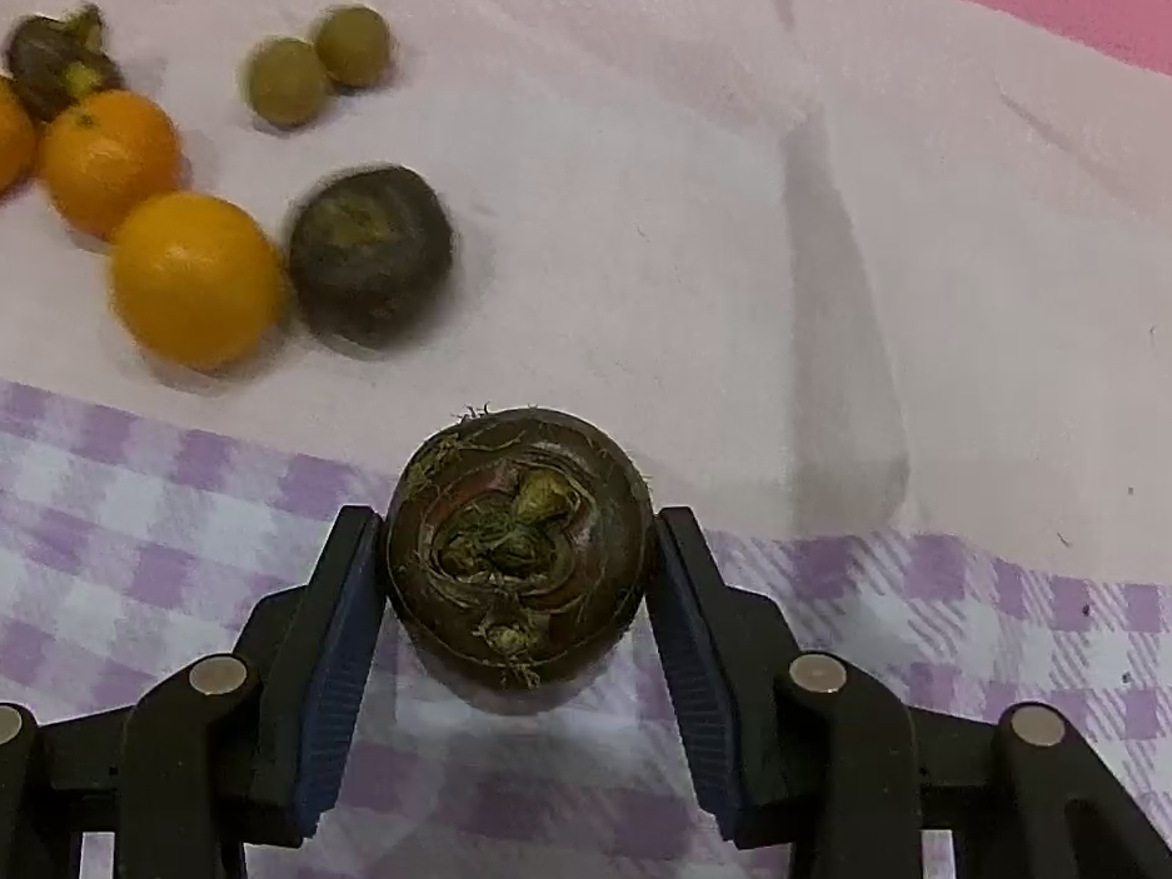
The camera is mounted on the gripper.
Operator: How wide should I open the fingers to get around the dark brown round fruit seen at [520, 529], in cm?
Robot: approximately 3.9 centimetres
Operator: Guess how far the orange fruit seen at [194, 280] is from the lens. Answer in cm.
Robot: approximately 14.1 centimetres
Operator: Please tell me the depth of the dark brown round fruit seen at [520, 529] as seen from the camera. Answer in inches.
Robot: approximately 4.1 inches
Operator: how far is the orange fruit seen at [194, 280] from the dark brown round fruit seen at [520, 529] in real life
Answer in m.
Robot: approximately 0.083 metres
